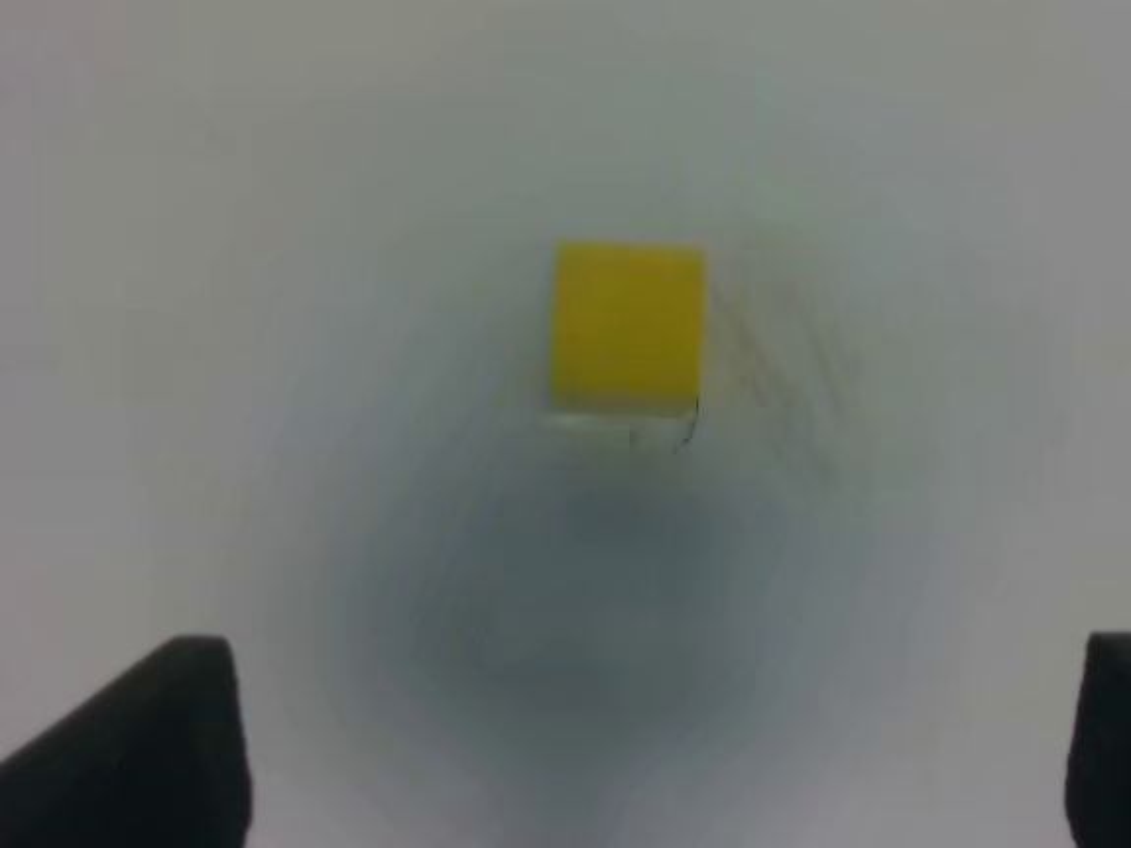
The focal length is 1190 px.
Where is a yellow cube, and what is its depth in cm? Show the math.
Location: (626, 325)
Endpoints: (623, 411), (632, 244)
Size in the image = √((632 − 623)² + (411 − 244)²) = 167 px
Real size ≈ 4.6 cm
Depth = focal length × real size / size in the image = 1190 × 4.6 / 167 = 32.8 cm
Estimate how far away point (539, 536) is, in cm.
34.5
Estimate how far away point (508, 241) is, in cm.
36.0
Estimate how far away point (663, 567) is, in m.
0.345
